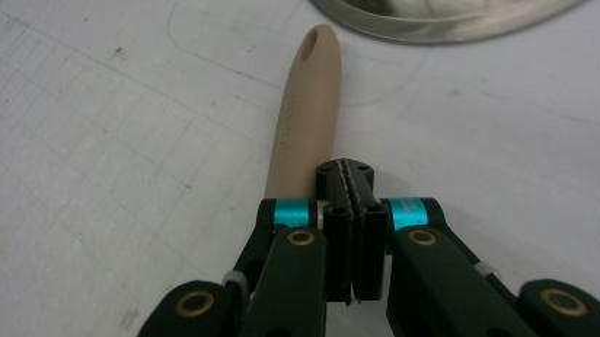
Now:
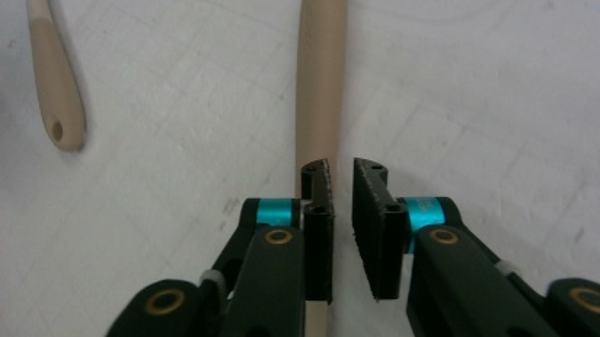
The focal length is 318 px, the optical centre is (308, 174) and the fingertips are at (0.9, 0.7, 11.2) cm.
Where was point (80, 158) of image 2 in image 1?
out of view
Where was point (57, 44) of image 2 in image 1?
out of view
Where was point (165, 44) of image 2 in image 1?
[70, 119]
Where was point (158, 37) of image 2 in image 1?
[63, 110]
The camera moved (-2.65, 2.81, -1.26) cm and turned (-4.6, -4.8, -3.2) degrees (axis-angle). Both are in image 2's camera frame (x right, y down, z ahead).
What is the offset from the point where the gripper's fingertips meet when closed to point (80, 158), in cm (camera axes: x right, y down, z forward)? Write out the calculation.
Match in image 1: out of view, so can't triangulate
Depth ≈ 19.5 cm
Right of the camera = (x - centre x) * depth / focal length = (80 - 308) * 19.5 / 318 = -14.0 cm
Down from the camera = (y - centre y) * depth / focal length = (158 - 174) * 19.5 / 318 = -1.0 cm
From the fingertips = (right, down, depth) - fingertips = (-14.0, -1.0, 19.5) - (0.9, 0.7, 11.2) = (-14.9, -1.7, 8.3) cm
Between the fingers? no
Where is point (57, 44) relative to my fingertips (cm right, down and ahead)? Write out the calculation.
Match in image 1: out of view, so can't triangulate
Depth ≈ 22.0 cm
Right of the camera ≈ -17.6 cm
Down from the camera ≈ -9.1 cm
From the fingertips = (right, down, depth) - fingertips = (-17.6, -9.1, 22.0) - (0.9, 0.7, 11.2) = (-18.5, -9.8, 10.8) cm
Between the fingers? no
